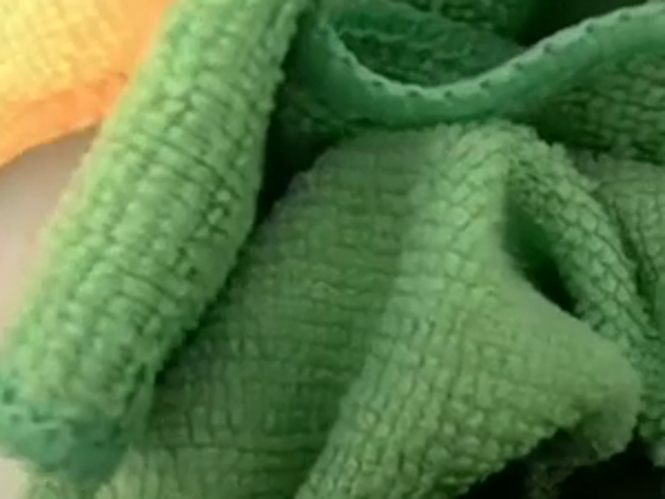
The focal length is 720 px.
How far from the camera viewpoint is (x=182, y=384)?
0.085m

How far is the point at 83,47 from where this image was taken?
0.361 feet

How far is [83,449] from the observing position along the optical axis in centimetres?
7.4

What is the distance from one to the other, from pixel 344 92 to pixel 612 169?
3.7 centimetres

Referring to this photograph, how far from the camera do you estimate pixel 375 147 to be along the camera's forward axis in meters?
0.096

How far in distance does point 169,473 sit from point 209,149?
0.119 ft

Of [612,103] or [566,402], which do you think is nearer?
[566,402]

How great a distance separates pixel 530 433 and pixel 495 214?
0.089 ft

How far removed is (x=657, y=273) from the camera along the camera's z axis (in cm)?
8.3

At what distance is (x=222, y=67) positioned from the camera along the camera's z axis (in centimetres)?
8.4

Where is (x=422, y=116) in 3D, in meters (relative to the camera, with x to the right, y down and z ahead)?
(0.012, -0.017, 0.095)

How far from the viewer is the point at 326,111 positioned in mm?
99

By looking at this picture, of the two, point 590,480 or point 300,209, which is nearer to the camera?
point 590,480

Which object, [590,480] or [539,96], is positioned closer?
[590,480]

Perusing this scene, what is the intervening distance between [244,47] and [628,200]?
0.050 m

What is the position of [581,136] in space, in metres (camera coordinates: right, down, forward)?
(0.034, -0.016, 0.096)

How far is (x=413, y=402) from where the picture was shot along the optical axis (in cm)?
7.3

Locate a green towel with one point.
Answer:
(471, 304)
